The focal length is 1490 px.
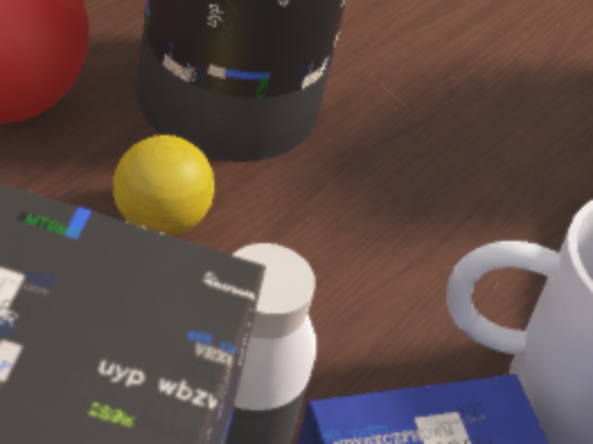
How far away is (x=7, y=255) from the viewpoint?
1.141 ft

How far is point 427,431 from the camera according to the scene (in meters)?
0.559

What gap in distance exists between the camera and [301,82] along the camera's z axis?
65.4 centimetres

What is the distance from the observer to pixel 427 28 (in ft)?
2.517

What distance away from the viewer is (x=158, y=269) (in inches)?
13.89
